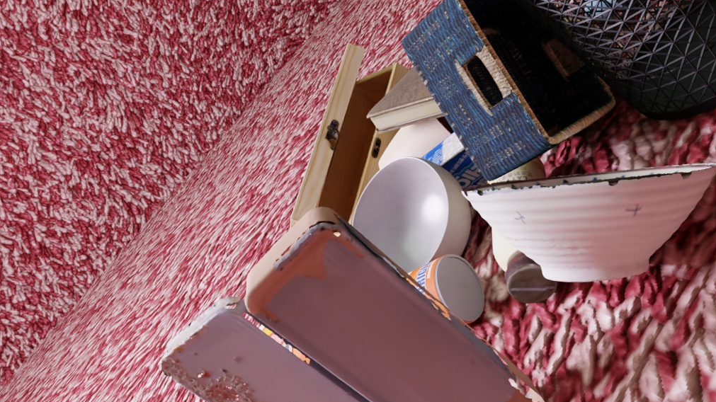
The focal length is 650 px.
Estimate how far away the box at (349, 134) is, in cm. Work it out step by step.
Endpoints: (350, 44), (292, 225)
Actual span ≈ 25.7 cm
Span in pixels = √((350 - 292)² + (225 - 44)²) = 190 px
Depth = focal length × actual span / span in pixels = 650 × 25.7 / 190 = 87.9 cm
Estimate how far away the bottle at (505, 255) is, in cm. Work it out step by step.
Endpoints: (515, 169), (528, 303)
Actual span ≈ 11.8 cm
Span in pixels = √((528 - 515)² + (303 - 169)²) = 135 px
Depth = focal length × actual span / span in pixels = 650 × 11.8 / 135 = 56.8 cm
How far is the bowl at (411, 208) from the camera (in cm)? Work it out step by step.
Endpoints: (372, 176), (462, 253)
Actual span ≈ 12.2 cm
Span in pixels = √((462 - 372)² + (253 - 176)²) = 118 px
Depth = focal length × actual span / span in pixels = 650 × 12.2 / 118 = 67.2 cm
